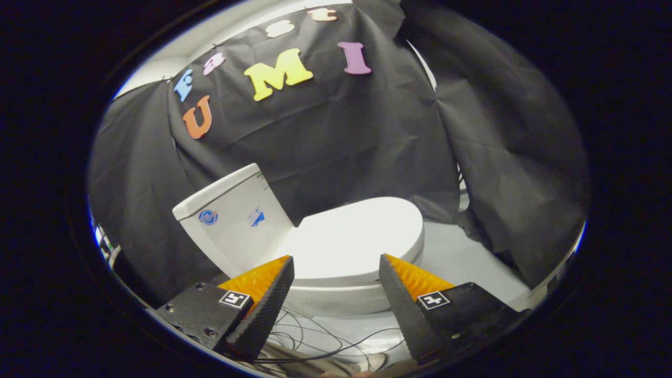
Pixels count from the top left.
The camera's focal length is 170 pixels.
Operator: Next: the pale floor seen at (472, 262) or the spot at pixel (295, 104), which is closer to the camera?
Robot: Going with the pale floor seen at (472, 262).
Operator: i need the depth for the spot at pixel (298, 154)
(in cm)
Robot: It's roughly 96.8 cm from the lens.
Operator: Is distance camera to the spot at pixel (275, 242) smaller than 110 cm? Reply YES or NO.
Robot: YES
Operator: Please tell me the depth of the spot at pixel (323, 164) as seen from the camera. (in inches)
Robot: Roughly 39.9 in.
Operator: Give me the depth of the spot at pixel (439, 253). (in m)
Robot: I'd say 0.708 m.
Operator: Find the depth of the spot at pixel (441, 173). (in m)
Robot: The depth is 0.842 m.
